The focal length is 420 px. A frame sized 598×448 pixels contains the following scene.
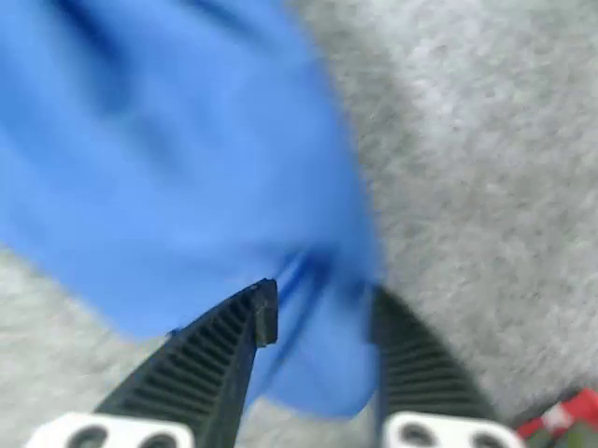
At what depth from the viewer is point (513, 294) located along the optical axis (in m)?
0.206

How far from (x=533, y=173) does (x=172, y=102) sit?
15.7 centimetres

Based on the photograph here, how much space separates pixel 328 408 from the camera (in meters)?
0.194

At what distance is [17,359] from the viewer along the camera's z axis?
0.195m

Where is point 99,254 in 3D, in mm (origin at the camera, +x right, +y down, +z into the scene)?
(-84, 12, 170)

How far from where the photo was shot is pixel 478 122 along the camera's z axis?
184 millimetres

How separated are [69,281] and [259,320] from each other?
0.107 metres

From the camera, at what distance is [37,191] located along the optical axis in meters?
0.163

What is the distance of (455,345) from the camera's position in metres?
0.211

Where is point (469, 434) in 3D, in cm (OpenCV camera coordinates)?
(2.7, 3.5, 7.1)

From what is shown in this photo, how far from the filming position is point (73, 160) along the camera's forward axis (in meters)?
0.159

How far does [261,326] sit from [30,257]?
122 millimetres

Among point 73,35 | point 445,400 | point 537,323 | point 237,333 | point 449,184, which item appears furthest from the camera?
point 537,323

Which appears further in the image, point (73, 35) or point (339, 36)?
point (339, 36)

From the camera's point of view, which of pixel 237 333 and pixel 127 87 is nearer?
pixel 237 333

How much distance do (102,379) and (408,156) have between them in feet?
0.579

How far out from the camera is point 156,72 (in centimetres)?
15.3
